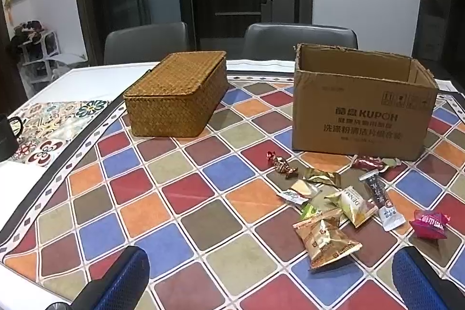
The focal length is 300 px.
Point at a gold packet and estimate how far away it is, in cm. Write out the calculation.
Location: (358, 209)
Opposite edges: (341, 190), (368, 219)
Apparent span = sqrt((368 - 341)^2 + (219 - 190)^2) = 40 px
Real span: about 5.4 cm
Distance = focal length * real span / apparent span = 300 * 5.4 / 40 = 40.5 cm
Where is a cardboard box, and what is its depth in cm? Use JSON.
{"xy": [358, 101], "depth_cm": 43.0}
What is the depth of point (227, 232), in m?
0.379
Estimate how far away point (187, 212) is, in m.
0.405
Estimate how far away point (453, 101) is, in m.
0.700
